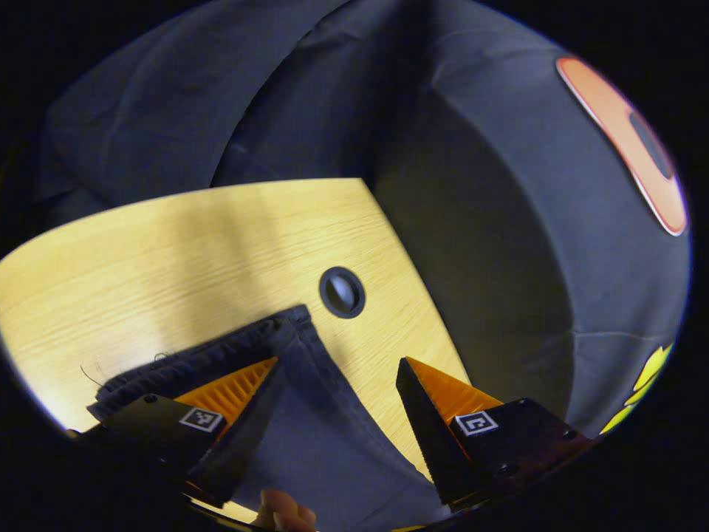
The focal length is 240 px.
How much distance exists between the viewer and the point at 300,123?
288 mm

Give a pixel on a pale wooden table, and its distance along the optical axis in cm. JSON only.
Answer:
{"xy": [173, 251], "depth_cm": 13.8}

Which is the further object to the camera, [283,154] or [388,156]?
[283,154]

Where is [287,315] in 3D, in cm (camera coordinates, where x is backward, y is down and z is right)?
(-17.4, 4.3, -5.2)

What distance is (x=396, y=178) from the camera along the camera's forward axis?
0.252 metres

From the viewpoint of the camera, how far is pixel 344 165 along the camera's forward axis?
1.015 ft

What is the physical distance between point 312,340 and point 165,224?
0.161 metres

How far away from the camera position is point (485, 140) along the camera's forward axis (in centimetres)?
15.6

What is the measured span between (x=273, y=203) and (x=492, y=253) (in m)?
0.226

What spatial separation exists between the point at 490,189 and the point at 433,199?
2.58 inches

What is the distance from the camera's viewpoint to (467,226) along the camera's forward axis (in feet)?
0.708

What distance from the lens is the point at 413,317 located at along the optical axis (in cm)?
27.9

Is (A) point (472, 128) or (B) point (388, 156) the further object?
(B) point (388, 156)

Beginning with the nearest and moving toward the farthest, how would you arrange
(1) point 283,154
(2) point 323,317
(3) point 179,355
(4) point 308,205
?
1. (3) point 179,355
2. (2) point 323,317
3. (4) point 308,205
4. (1) point 283,154

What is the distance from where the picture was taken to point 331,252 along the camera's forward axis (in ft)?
0.788

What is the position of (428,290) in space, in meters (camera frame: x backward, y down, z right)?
(-0.301, 0.036, 0.099)

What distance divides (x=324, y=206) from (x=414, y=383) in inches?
8.82

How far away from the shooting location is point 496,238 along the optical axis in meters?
0.198
